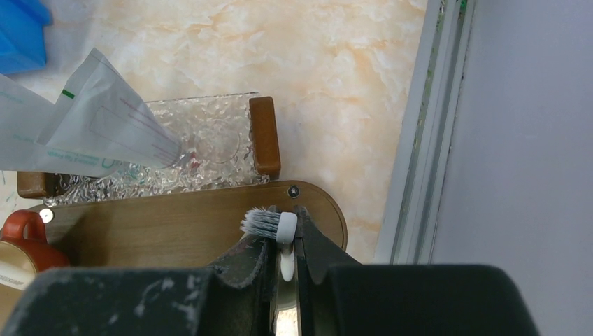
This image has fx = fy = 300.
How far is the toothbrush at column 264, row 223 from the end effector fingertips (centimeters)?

3.5 cm

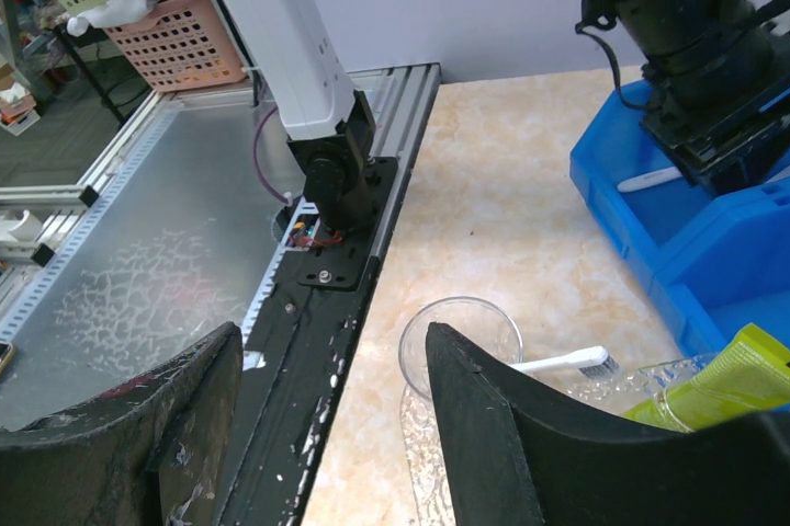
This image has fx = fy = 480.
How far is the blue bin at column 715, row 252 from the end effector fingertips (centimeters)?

30.1 cm

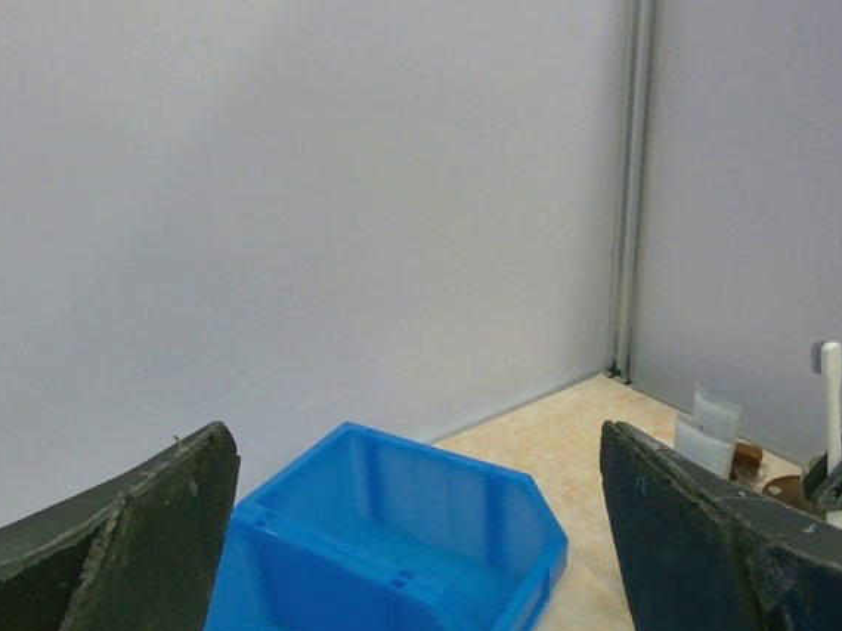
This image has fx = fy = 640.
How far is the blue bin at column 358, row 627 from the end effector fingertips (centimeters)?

38.9 cm

